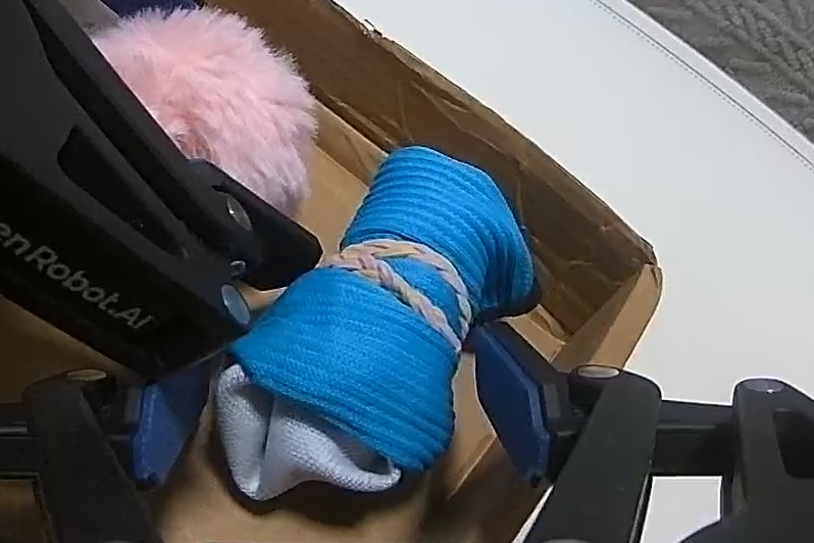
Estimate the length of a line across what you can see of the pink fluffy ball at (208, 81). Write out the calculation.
Actual size ≈ 5.8 cm
Edges: (129, 16), (307, 162)
Size in the image = sqrt((307 - 129)^2 + (162 - 16)^2) = 230 px
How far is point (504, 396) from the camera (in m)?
0.12
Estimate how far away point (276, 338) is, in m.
0.15
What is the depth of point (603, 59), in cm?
32.8
